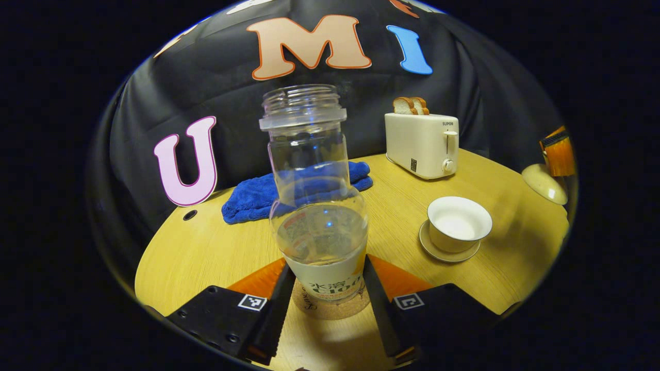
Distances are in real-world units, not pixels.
**Report the point-to-point distance between pixel (380, 131) and pixel (192, 160).**
59.5 cm

**Report the point-to-point distance between pixel (426, 116) and pixel (347, 264).**
32.0 cm

**Report the point-to-point distance between pixel (233, 123) and pixel (345, 280).**
46.2 cm

